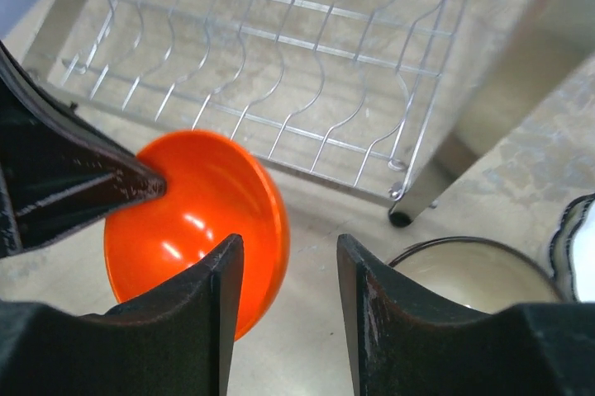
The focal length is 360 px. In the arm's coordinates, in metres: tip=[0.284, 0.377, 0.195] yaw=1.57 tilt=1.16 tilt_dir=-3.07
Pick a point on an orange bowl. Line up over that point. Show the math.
Orange bowl: at (221, 201)
Going straight down, the gripper lands at: (297, 246)
Offset right in the image: about -0.051 m
Offset up in the image: about 0.032 m
Image right, in the arm's axes = (cos(yaw), sin(yaw)) = (cos(1.57), sin(1.57)) = (0.001, 1.000)
Image up, in the arm's axes = (-sin(yaw), cos(yaw)) = (-1.000, 0.001)
Move = offset right * image right + offset up * image up = -0.051 * (0.001, 1.000) + 0.032 * (-1.000, 0.001) = (-0.032, -0.051) m
New position = tip + move = (0.284, 0.377) + (-0.032, -0.051) = (0.252, 0.326) m
Distance to move = sqrt((-0.032)^2 + (-0.051)^2) = 0.060 m
Lined up before moving (within 0.02 m)? 0.060 >= 0.02, so no
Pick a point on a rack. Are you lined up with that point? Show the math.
Rack: at (306, 77)
Going straight down, the gripper lands at: (297, 246)
Offset right in the image: about -0.016 m, ignoring height (the point only appears right of the landing spot because of the viewpoint)
Offset up in the image: about 0.195 m
Image right, in the arm's axes = (cos(yaw), sin(yaw)) = (cos(1.57), sin(1.57)) = (0.001, 1.000)
Image up, in the arm's axes = (-sin(yaw), cos(yaw)) = (-1.000, 0.001)
Move = offset right * image right + offset up * image up = -0.016 * (0.001, 1.000) + 0.195 * (-1.000, 0.001) = (-0.195, -0.016) m
New position = tip + move = (0.284, 0.377) + (-0.195, -0.016) = (0.089, 0.361) m
Distance to move = sqrt((-0.195)^2 + (-0.016)^2) = 0.196 m
Lined up (within 0.02 m)? 0.196 >= 0.02, so no
